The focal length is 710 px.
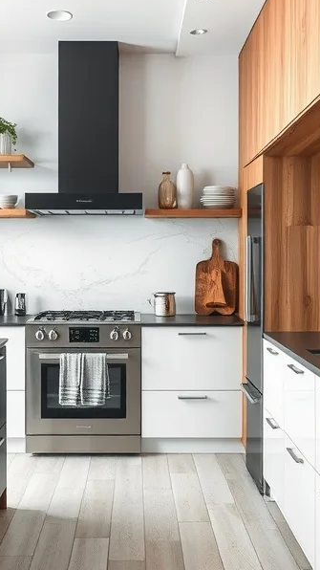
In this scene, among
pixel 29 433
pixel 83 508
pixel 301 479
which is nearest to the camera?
pixel 301 479

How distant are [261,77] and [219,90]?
3.89ft

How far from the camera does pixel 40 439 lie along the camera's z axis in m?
4.43

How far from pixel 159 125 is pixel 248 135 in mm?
871

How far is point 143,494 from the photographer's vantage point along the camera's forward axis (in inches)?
149

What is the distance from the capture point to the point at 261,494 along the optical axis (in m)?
3.75

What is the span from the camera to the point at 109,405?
4.43 m

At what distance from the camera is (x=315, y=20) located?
244cm

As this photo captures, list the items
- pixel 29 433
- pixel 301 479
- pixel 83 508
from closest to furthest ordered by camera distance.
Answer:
pixel 301 479 < pixel 83 508 < pixel 29 433

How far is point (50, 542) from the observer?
3153mm

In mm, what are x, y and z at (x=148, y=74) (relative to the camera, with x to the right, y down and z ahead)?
(-80, -1489, 4907)

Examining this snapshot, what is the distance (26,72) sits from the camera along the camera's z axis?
4.90 meters

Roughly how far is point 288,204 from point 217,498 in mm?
1550

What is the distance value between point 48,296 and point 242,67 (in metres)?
2.06

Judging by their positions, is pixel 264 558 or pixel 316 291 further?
pixel 316 291

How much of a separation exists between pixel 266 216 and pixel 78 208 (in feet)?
4.48

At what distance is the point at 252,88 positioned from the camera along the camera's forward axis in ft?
13.5

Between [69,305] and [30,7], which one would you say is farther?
[69,305]

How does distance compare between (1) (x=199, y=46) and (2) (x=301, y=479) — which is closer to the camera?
(2) (x=301, y=479)

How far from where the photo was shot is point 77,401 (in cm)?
437

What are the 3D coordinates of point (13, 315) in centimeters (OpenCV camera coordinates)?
(-101, 20, 488)

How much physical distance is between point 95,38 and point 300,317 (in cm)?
234

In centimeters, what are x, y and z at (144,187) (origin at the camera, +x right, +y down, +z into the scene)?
(-11, -69, 496)
